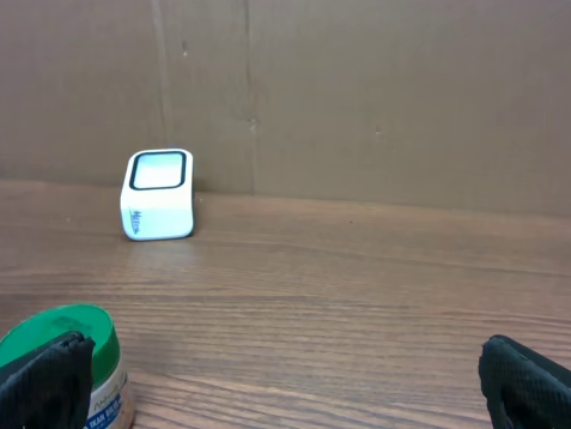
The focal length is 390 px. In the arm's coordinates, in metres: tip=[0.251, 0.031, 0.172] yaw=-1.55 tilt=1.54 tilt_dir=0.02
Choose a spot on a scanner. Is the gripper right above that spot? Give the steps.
Scanner: at (159, 193)
Going straight down, the gripper lands: below the picture
Gap right in the picture ≈ -0.178 m
Gap up in the picture ≈ 0.392 m
Picture right, in the arm's axes = (cos(yaw), sin(yaw)) = (cos(-1.55), sin(-1.55)) = (0.021, -1.000)
Picture up, in the arm's axes = (-sin(yaw), cos(yaw)) = (1.000, 0.021)
Move = gap right × picture right + gap up × picture up = -0.178 × (0.021, -1.000) + 0.392 × (1.000, 0.021) = (0.388, 0.186) m
New position = tip + move = (0.251, 0.031) + (0.388, 0.186) = (0.639, 0.217) m
Length of the move = √(0.388² + 0.186²) = 0.430 m
Lined up (within 0.02 m)? 0.430 ≥ 0.02, so no
